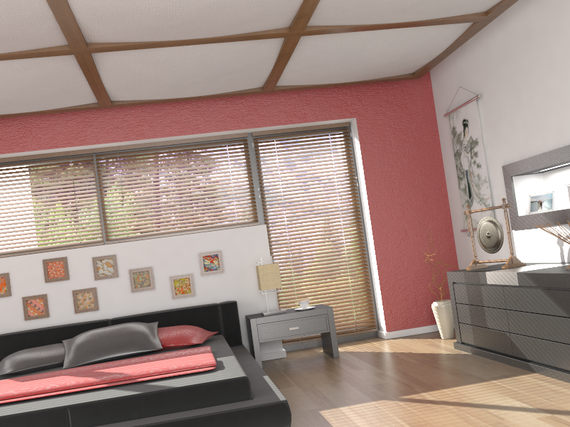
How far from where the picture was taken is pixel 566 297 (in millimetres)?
3443

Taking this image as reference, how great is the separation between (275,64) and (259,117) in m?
1.04

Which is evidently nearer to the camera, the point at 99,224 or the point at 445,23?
the point at 445,23

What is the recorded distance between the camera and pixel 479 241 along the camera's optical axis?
477cm

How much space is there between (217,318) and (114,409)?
87.6 inches

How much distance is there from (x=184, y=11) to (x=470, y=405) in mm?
2625

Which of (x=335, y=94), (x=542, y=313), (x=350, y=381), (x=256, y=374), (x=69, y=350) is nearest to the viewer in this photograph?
(x=542, y=313)

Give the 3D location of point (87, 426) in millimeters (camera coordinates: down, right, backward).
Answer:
(1068, -992, -3119)

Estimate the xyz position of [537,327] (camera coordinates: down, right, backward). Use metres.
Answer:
(0.68, 1.51, -3.76)

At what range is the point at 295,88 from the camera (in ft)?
18.5

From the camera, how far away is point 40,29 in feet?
11.7

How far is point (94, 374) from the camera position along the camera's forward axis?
3677 mm

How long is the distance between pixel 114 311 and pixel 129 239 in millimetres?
715

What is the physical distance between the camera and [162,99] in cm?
542

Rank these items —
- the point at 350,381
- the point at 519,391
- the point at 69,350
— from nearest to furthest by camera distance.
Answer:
1. the point at 519,391
2. the point at 350,381
3. the point at 69,350

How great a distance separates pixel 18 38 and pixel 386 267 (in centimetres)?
370

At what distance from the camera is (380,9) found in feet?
13.0

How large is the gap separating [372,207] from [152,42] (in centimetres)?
274

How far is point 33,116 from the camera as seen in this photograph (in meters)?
5.52

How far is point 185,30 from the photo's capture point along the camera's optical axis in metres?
3.84

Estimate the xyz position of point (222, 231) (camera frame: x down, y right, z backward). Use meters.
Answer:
(0.16, -0.55, -5.61)

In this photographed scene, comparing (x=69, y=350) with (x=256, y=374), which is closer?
(x=256, y=374)

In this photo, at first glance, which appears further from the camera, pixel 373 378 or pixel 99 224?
pixel 99 224
